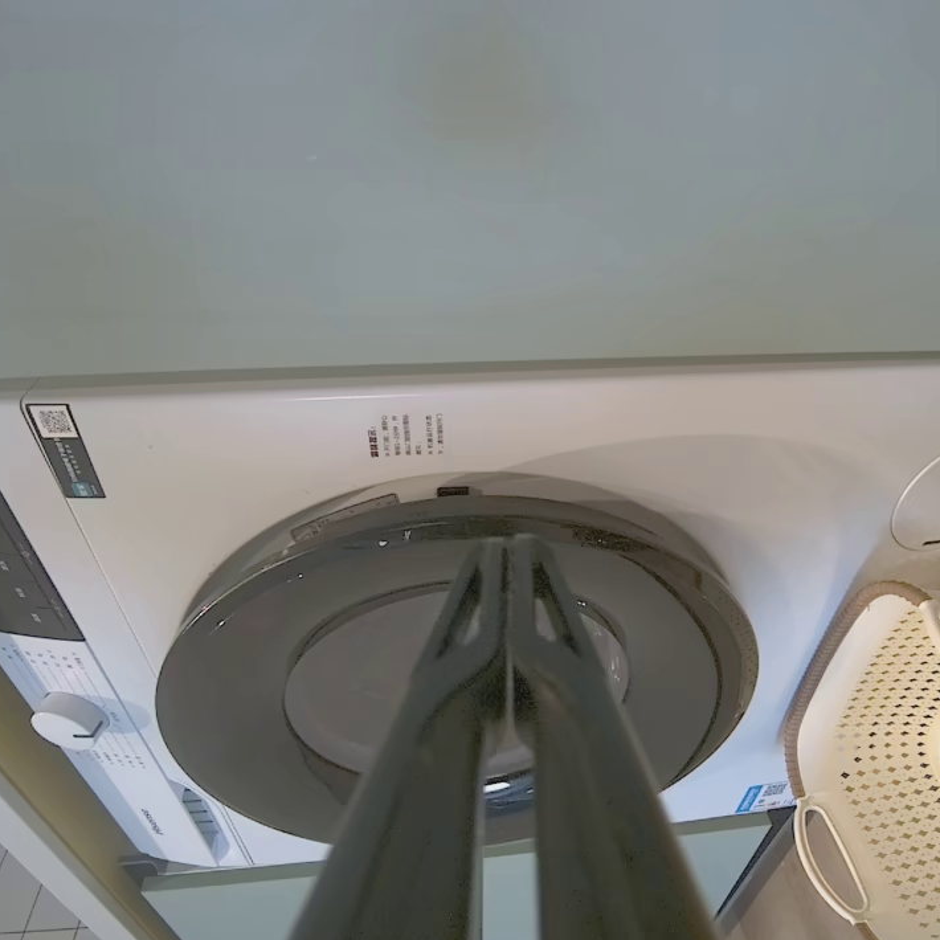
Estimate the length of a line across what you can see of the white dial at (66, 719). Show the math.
True size ~ 5.1 cm
Endpoints: (37, 705), (98, 735)
Apparent size = sqrt((98 - 37)**2 + (735 - 705)**2) = 68 px
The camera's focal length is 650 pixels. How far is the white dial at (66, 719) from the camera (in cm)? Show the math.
Distance = focal length * true size / apparent size = 650 * 5.1 / 68 = 48.7 cm
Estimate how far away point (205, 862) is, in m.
0.683
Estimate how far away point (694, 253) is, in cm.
33.6
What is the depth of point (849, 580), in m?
0.514
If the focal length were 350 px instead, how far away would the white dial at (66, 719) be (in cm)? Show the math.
Distance = focal length * true size / apparent size = 350 * 5.1 / 68 = 26.2 cm
